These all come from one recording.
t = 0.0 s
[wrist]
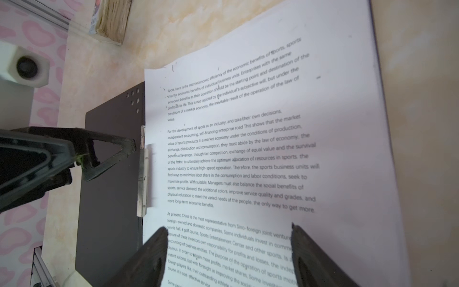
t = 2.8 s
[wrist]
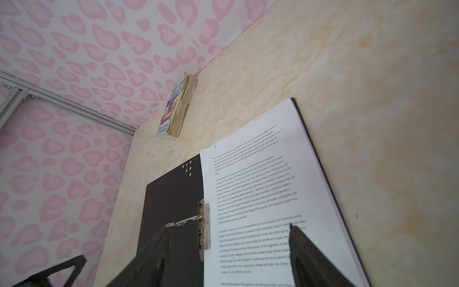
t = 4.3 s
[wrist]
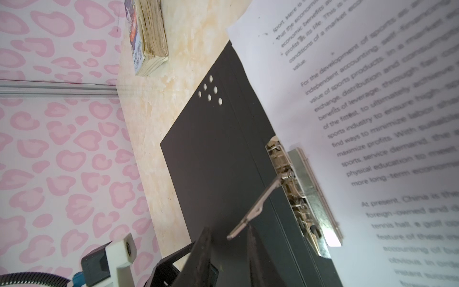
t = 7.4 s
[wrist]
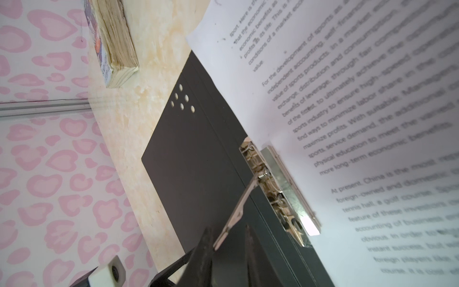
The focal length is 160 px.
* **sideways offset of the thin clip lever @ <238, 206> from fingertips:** right by 12 millimetres
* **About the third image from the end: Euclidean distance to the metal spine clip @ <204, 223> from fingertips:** 229 millimetres
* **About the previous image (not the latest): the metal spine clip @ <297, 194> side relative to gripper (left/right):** right
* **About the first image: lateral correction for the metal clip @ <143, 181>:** left
